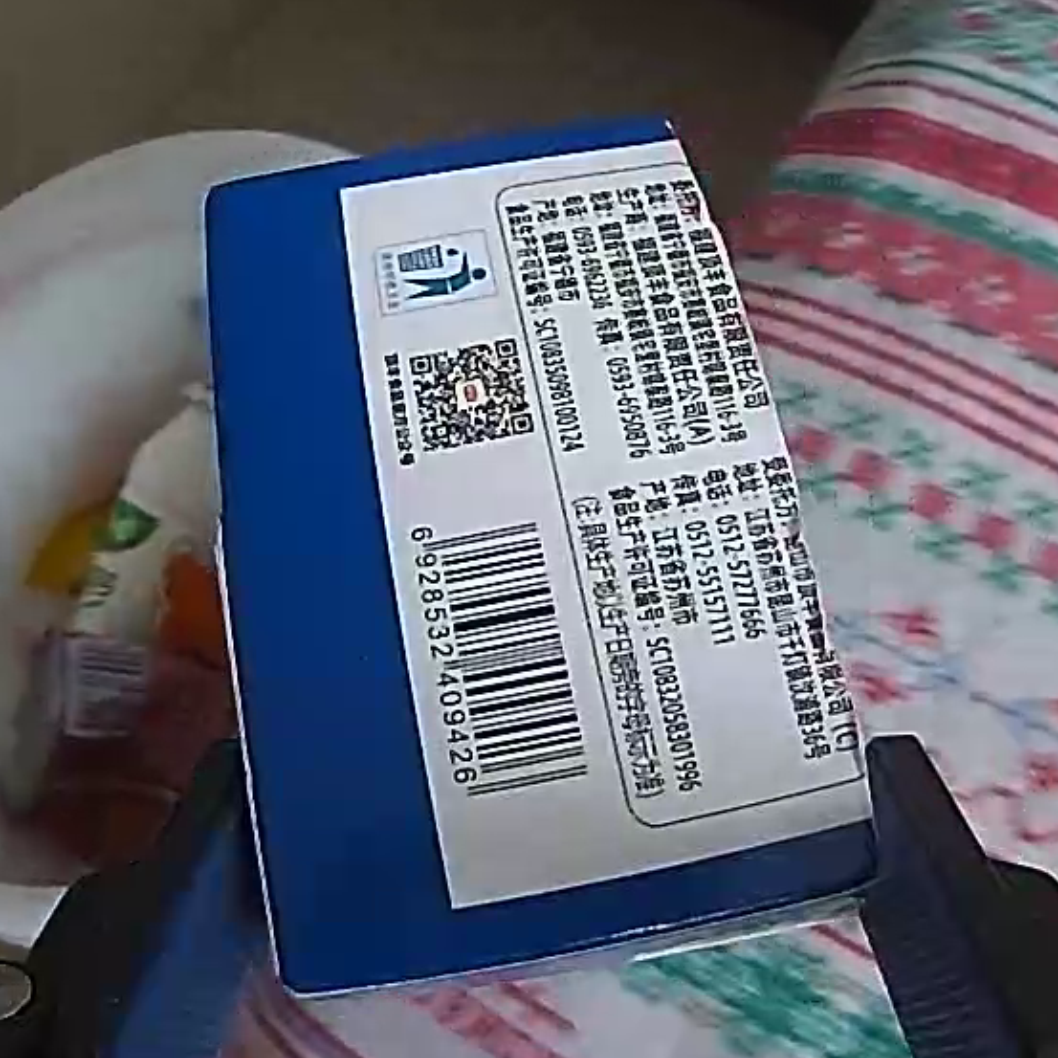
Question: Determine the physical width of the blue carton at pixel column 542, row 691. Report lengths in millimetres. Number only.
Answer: 54

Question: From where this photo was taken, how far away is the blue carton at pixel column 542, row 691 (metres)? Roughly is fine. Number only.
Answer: 0.10

